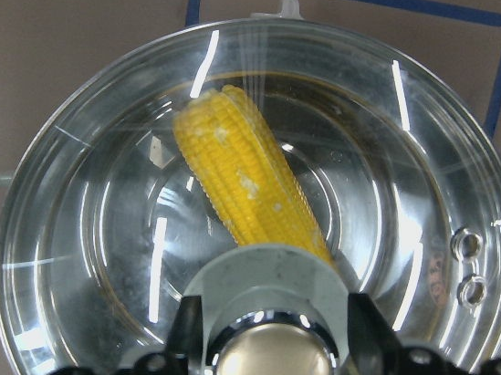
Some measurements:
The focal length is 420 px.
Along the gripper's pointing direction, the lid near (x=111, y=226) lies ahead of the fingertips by 91 millimetres.
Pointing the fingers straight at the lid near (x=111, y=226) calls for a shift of 89 millimetres left and 10 millimetres up.
